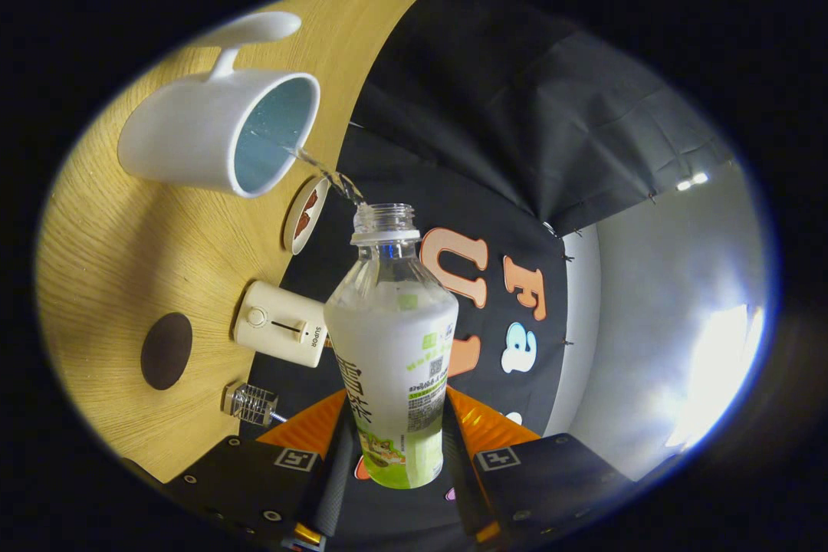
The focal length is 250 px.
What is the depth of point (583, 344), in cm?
168.3
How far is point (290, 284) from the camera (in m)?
0.587
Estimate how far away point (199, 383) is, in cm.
23.6
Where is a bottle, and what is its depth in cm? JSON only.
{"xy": [391, 307], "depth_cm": 8.6}
